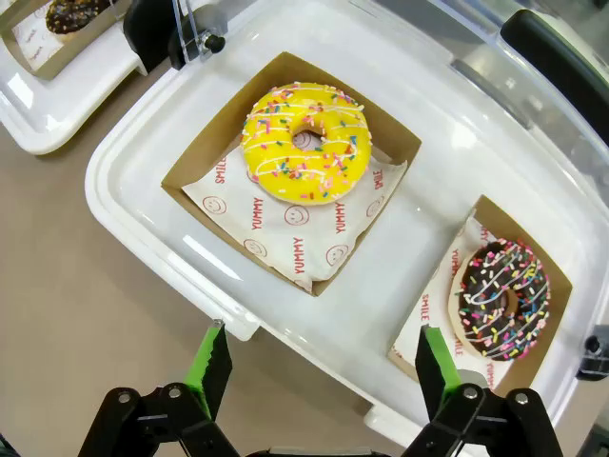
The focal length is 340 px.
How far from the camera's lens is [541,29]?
0.231ft

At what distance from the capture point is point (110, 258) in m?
0.238

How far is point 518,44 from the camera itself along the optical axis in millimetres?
79

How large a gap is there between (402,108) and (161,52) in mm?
219

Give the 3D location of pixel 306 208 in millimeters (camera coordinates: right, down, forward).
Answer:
(1, -19, 244)

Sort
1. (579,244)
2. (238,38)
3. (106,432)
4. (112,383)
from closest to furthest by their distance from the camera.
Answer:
1. (106,432)
2. (112,383)
3. (238,38)
4. (579,244)

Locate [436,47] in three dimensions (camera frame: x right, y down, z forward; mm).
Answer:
(121, -175, 272)

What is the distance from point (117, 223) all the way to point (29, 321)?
133 millimetres

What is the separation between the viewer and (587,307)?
0.259 m

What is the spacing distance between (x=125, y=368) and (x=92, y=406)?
4.9cm

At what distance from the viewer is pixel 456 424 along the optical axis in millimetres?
76

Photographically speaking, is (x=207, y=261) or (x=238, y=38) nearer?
(x=207, y=261)

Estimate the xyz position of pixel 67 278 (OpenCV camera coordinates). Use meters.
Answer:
(-0.192, 0.034, 0.231)

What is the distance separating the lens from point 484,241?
254 mm

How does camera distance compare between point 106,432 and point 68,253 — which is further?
point 68,253

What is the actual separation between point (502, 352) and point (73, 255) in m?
0.340

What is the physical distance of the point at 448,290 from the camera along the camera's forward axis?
0.251 m

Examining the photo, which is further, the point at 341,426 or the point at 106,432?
the point at 341,426

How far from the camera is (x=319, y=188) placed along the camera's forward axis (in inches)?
8.90

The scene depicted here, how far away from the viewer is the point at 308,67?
0.791 feet

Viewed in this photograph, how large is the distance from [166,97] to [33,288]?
0.194 m

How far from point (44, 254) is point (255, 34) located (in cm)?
26.2

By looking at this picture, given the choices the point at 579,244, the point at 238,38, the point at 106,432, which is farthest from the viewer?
the point at 579,244
